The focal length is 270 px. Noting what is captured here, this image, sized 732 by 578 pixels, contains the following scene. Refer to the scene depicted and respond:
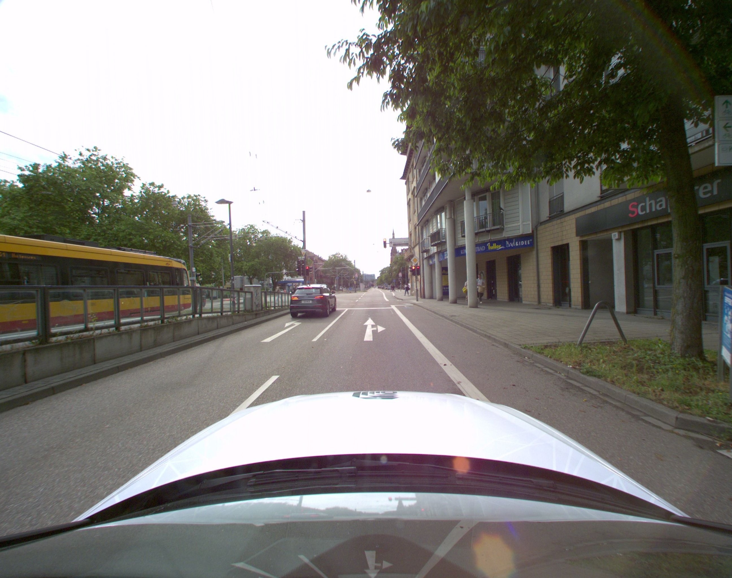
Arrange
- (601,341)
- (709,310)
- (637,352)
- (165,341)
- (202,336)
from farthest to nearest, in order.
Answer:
(709,310) → (202,336) → (165,341) → (601,341) → (637,352)

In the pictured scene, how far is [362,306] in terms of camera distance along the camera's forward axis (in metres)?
19.2

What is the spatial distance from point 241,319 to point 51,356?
6.34 meters

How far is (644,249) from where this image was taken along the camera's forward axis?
988 cm

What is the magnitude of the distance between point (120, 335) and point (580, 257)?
15.6 meters

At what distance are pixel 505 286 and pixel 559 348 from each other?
14.4 metres

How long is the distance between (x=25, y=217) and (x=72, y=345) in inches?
1837

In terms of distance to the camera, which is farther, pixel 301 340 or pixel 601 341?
pixel 301 340

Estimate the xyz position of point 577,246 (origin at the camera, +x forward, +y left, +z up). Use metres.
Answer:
(11.98, -9.01, 1.76)

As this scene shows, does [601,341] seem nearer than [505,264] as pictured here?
Yes

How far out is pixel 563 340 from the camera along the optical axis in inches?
219

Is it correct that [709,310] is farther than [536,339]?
Yes

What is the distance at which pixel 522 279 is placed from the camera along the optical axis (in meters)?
16.4

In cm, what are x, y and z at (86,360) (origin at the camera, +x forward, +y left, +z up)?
(497, 516, -132)

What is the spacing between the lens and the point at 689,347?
13.2ft

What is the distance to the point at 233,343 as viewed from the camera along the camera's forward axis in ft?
24.9

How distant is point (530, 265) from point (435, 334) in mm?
10599

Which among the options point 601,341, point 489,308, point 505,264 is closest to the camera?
point 601,341

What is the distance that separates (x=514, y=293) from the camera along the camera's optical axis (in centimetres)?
1824

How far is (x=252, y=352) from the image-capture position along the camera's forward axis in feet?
21.3

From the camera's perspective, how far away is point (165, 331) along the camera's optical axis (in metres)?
6.87

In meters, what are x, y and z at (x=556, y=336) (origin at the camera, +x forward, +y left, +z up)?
(6.83, -4.63, -1.20)

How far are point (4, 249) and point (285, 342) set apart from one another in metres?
9.22
